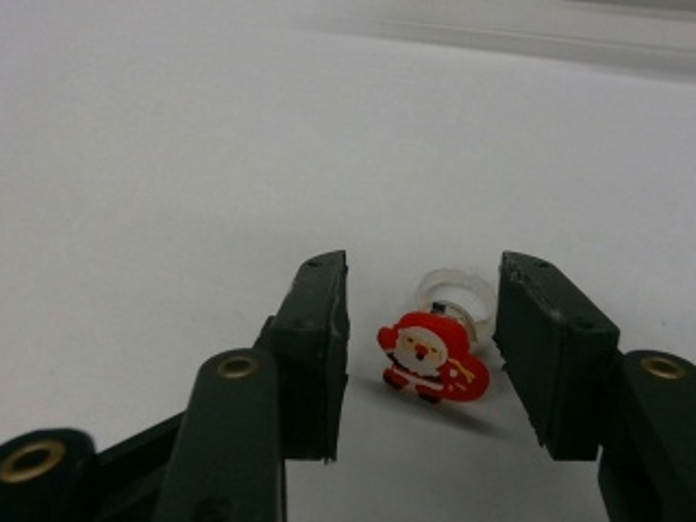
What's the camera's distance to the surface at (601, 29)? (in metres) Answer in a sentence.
It's about 0.172 metres away.
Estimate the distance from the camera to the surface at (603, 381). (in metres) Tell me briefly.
Approximately 0.061 metres.
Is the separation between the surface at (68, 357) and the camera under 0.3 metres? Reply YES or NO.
YES.
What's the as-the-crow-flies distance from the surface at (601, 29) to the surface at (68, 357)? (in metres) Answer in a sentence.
They're about 0.208 metres apart.
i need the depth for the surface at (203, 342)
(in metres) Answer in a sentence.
It's roughly 0.124 metres from the lens.
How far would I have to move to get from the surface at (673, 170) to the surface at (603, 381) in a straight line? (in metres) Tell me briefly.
About 0.106 metres.
